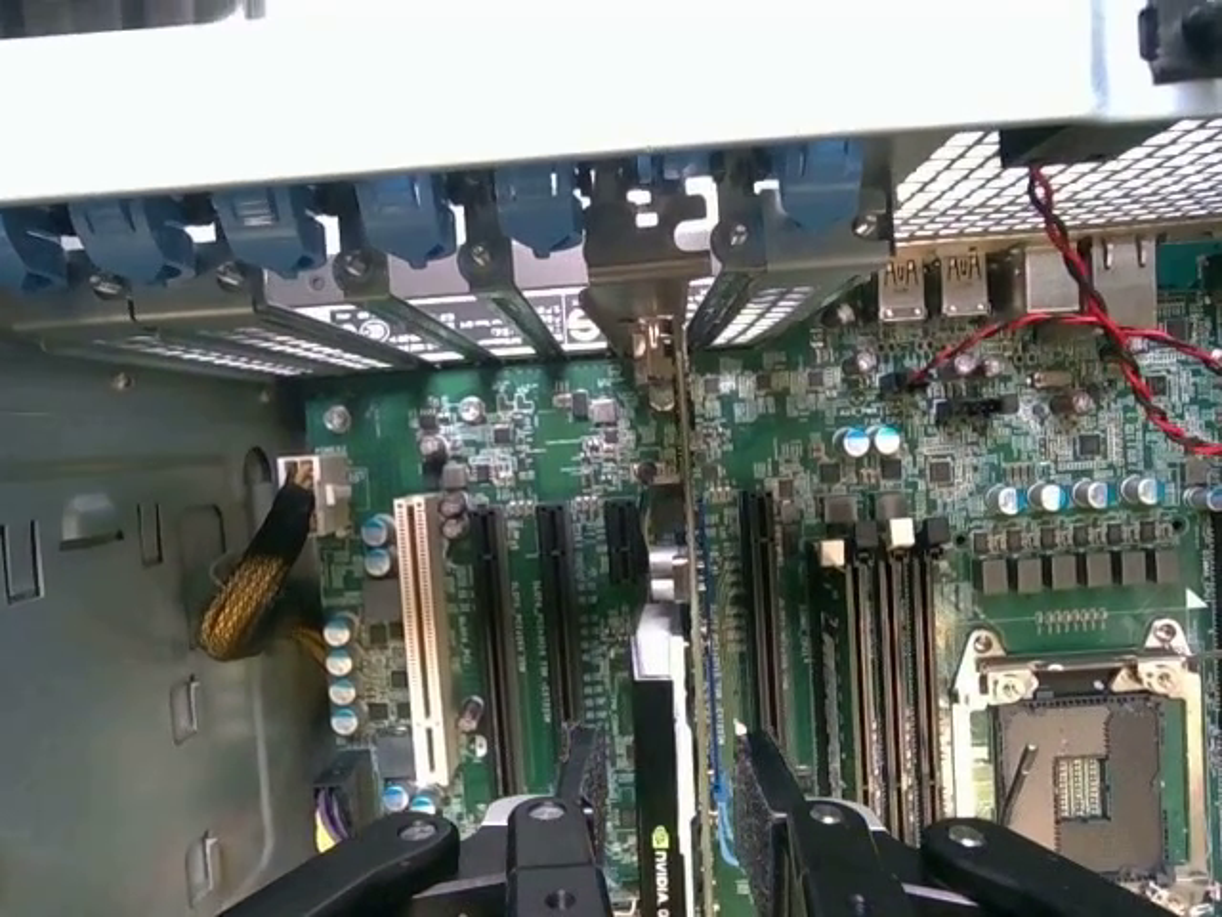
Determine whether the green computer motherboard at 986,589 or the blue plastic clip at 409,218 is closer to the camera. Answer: The blue plastic clip
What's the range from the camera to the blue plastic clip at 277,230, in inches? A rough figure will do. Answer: Approximately 4 inches
